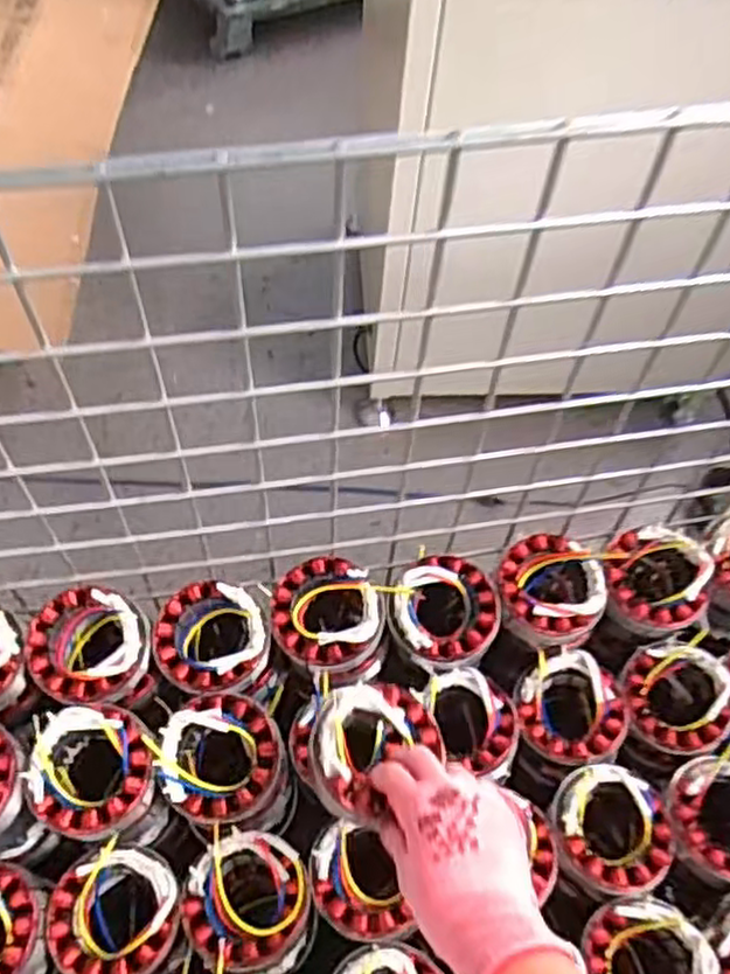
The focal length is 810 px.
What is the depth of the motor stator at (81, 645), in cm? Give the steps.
Edges: (25, 646), (149, 646)
Physical size ≈ 9.4 cm
Size in pixels = 149 - 25 = 124 px
Distance = focal length * physical size / size in pixels = 810 * 9.4 / 124 = 61.4 cm
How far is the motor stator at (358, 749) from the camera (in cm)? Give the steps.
Edges: (377, 683), (377, 822)
Physical size ≈ 9.2 cm
Size in pixels = 822 - 683 = 139 px
Distance = focal length * physical size / size in pixels = 810 * 9.2 / 139 = 53.6 cm
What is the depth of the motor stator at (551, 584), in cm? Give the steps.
Edges: (547, 533), (547, 648)
Physical size ≈ 9.4 cm
Size in pixels = 648 - 533 = 115 px
Distance = focal length * physical size / size in pixels = 810 * 9.4 / 115 = 66.2 cm
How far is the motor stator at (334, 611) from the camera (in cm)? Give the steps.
Edges: (333, 555), (333, 684)
Physical size ≈ 10.2 cm
Size in pixels = 684 - 555 = 129 px
Distance = focal length * physical size / size in pixels = 810 * 10.2 / 129 = 64.0 cm
